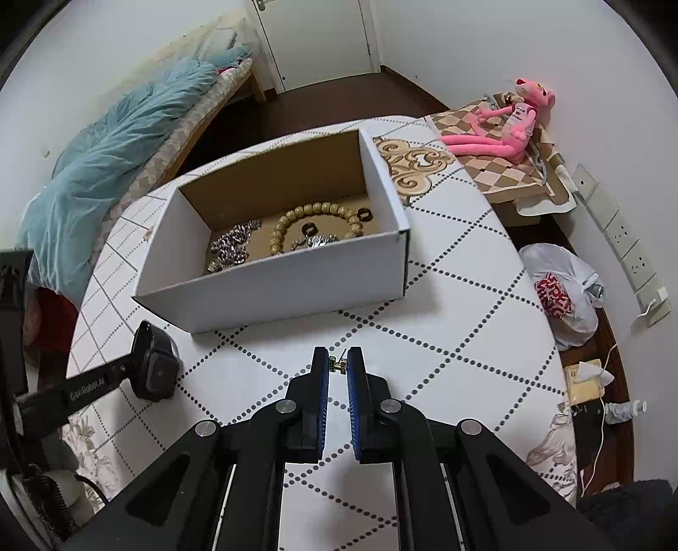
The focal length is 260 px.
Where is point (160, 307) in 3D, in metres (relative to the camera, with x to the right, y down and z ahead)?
(-0.123, 0.013, 0.153)

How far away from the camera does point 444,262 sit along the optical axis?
0.611 feet

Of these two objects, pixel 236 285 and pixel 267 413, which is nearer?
pixel 267 413

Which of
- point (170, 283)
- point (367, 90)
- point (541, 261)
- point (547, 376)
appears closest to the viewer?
point (547, 376)

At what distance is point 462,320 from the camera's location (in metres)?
0.16

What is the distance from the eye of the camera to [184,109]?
624 millimetres

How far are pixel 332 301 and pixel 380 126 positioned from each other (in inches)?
10.87

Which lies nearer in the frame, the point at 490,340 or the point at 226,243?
the point at 490,340

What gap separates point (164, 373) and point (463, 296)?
235mm

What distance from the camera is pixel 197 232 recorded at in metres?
0.23

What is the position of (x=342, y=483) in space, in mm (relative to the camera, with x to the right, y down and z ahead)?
(4, 118, 126)

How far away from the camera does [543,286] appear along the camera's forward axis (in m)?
0.44

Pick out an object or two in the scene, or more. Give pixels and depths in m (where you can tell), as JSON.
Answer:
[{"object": "beige bead bracelet", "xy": [313, 211]}, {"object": "teal blanket", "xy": [106, 169]}, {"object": "white cardboard box", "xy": [275, 276], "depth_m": 0.138}, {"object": "plastic bag", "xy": [559, 292], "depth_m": 0.392}, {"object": "pink plush toy", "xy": [508, 123]}, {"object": "round table", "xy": [445, 318], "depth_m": 0.166}]

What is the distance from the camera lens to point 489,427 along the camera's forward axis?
12.4cm

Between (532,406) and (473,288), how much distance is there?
9.6 cm

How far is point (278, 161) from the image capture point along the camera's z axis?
0.648 ft

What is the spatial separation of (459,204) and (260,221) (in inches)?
7.43

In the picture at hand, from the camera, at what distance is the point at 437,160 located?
247 millimetres
